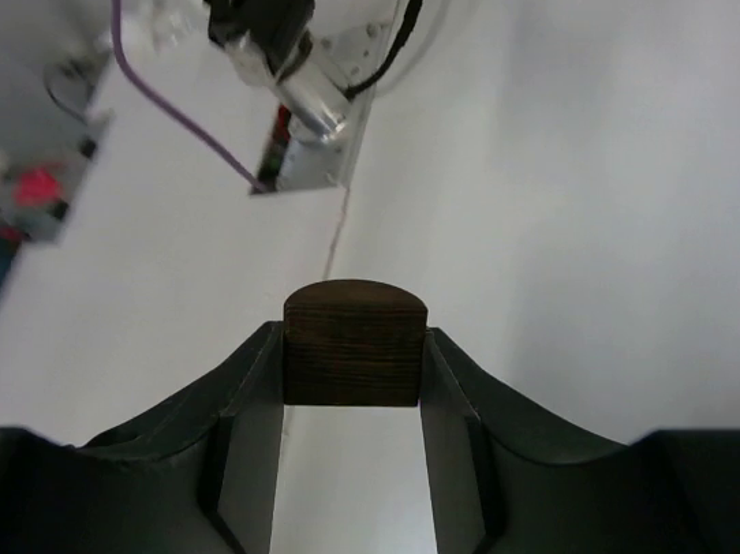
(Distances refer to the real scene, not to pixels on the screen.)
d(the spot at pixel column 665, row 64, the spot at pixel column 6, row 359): 80.3 centimeters
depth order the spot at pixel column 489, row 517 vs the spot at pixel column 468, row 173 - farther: the spot at pixel column 468, row 173
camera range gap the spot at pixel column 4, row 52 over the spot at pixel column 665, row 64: 74.0 centimeters
